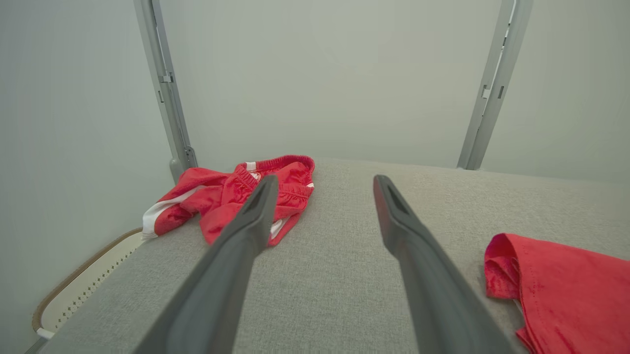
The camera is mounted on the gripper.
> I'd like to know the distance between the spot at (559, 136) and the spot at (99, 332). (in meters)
Looks like 1.081 m.
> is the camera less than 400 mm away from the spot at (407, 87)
No
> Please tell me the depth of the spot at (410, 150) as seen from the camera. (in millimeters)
790 mm or so.
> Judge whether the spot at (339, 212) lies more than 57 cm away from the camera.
No
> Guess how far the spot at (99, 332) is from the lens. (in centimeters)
I'd estimate 21.3 cm.
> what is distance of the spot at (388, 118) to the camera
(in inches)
29.7 in, roughly.
